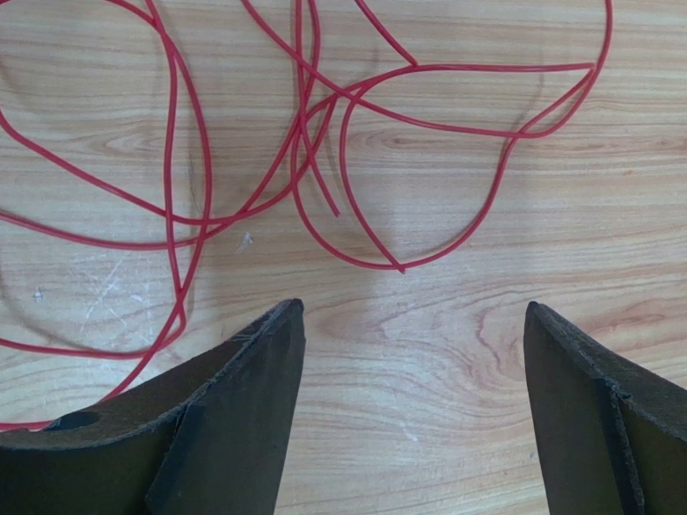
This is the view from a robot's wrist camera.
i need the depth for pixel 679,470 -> 58 mm
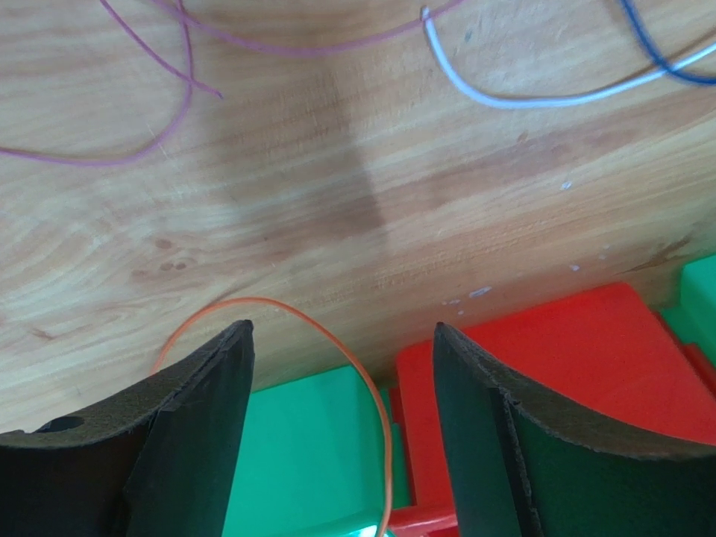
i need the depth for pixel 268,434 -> 210 mm
